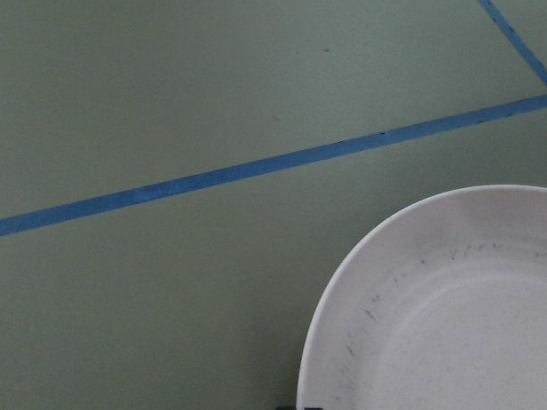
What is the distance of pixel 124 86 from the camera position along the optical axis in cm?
26.4

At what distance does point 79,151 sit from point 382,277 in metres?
0.181

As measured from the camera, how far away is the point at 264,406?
0.600ft

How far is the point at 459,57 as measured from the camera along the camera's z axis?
30.8 centimetres

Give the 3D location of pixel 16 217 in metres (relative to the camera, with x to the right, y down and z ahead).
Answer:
(-0.135, 0.007, 0.215)

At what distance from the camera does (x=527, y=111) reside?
0.287 meters

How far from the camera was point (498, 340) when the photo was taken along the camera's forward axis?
0.209 m

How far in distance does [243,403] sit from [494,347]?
0.128 metres

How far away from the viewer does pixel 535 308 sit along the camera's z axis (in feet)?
0.711

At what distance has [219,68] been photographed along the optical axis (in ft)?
0.913

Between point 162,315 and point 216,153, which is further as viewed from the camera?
point 216,153

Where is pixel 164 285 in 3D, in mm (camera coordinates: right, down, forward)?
(-54, 40, 204)

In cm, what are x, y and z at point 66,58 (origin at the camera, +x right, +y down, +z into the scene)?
(-13.6, -9.6, 27.1)

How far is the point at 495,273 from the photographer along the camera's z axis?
0.221m

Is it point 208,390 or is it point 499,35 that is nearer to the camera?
point 208,390

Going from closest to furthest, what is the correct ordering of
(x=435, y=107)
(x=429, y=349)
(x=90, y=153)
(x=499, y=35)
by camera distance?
(x=429, y=349) < (x=90, y=153) < (x=435, y=107) < (x=499, y=35)

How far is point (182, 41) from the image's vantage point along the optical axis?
28.7 centimetres

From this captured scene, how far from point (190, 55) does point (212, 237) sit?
0.448 ft

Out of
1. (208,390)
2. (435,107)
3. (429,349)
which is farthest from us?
(435,107)

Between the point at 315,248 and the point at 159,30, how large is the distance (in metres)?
0.191

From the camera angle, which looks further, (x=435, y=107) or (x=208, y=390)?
(x=435, y=107)

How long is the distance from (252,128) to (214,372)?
14.3cm

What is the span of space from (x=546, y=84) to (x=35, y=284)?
13.95 inches
